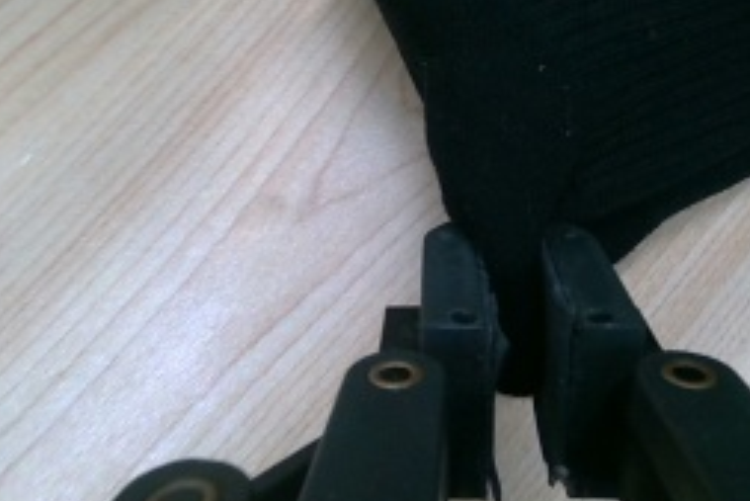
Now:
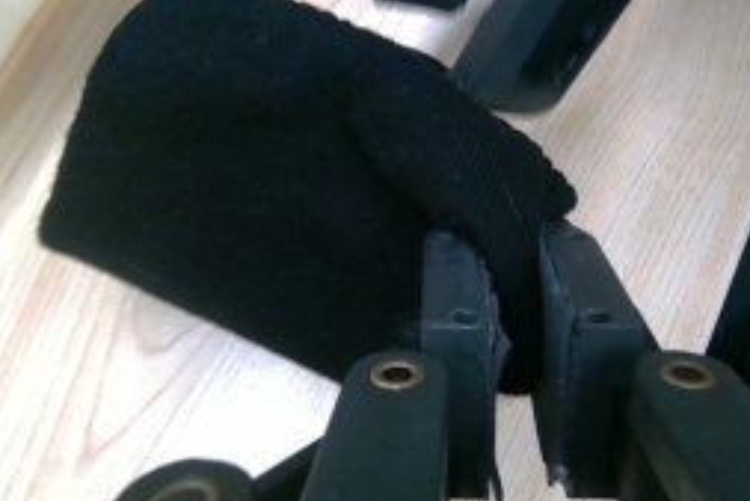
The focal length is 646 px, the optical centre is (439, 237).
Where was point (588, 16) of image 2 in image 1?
moved
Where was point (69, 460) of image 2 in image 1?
[286, 205]
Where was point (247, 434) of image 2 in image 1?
hidden
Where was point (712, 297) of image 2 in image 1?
out of view
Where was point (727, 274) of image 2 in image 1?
out of view
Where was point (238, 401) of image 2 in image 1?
hidden
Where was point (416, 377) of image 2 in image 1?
on the gripper
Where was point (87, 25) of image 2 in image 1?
out of view
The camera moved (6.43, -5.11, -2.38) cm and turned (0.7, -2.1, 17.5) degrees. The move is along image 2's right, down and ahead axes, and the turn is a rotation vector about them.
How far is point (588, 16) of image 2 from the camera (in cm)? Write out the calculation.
In image 1: it moved, so can't triangulate
Depth ~ 11.8 cm
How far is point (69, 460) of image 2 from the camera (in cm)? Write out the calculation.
In image 1: (286, 205)
Lens distortion: small
With the camera's turn undone = (286, 205) rotated by (-0.7, 2.1, -17.5) degrees = (309, 257)
Parallax in x = 309 - 69 = 240 px
Pixels from centre = 309 - 439 = -130 px
Depth = (focal length * move right - pixels from centre * move ahead) / parallax = (646 * 6.43 - (-130) * (-2.38)) / 240 = (4153.78 - 309.4) / 240 = 3844.38 / 240 = 16.0 cm
